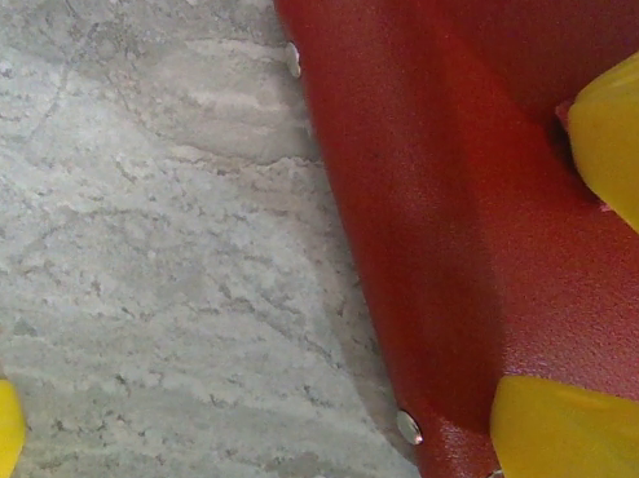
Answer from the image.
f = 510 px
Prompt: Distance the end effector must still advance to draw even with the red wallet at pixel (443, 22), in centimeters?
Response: 2.5 centimeters

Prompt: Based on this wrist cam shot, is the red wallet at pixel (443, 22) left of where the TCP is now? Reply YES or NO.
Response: NO

